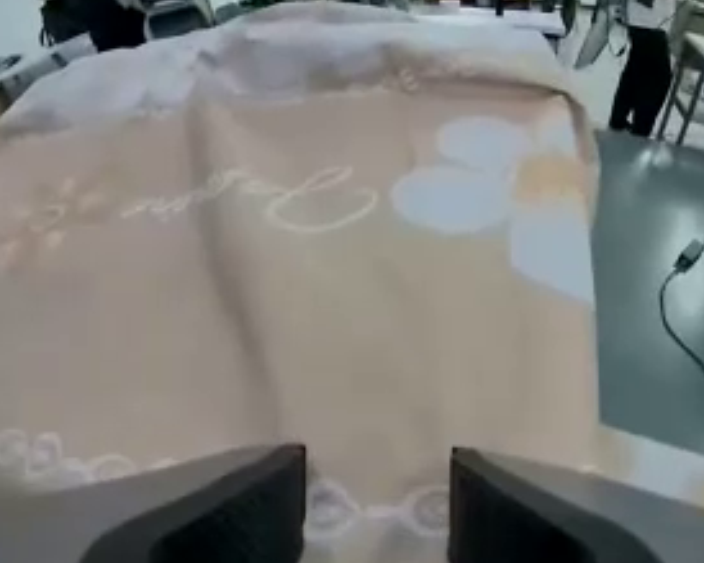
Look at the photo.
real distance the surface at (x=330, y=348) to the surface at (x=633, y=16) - 2407 mm
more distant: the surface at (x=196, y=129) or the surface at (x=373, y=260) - The surface at (x=196, y=129)
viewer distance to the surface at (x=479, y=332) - 151 mm
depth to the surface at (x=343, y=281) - 176 mm
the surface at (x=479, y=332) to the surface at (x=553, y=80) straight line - 236 mm
